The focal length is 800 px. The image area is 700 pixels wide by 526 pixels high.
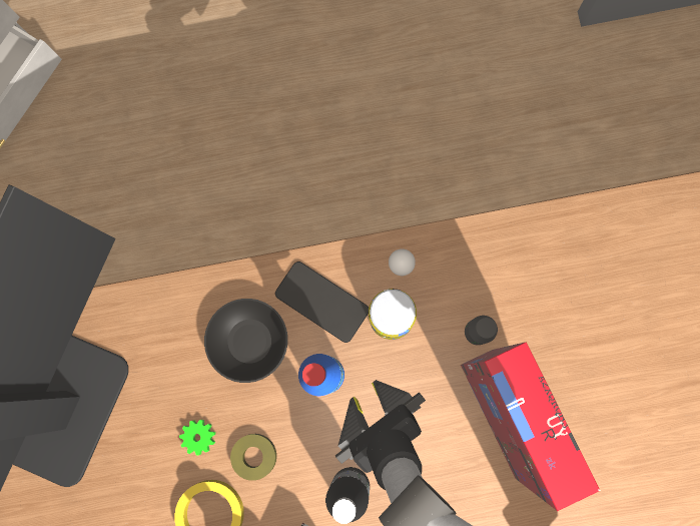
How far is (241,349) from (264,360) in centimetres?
4.2

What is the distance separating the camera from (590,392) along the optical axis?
1260 millimetres

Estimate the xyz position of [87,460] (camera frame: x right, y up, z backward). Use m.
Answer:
(-0.413, -0.311, -1.266)

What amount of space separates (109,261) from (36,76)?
1.783ft

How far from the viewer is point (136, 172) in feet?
7.230

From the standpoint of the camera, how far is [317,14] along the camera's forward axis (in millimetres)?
2247

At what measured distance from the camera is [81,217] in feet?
7.192

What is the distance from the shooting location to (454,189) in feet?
7.094

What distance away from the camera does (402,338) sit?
1.283m

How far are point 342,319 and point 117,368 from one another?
0.369 meters

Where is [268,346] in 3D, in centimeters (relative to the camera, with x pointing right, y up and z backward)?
(-13.0, -13.3, -128.5)

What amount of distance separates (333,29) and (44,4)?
829mm

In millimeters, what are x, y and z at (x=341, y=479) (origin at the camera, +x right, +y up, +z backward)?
(-11, -302, -1120)

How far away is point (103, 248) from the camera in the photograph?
1.207 metres

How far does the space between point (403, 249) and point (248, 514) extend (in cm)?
47.9

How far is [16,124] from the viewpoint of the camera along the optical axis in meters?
2.225

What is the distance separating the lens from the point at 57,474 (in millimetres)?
1264

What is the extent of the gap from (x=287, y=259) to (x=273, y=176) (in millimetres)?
915
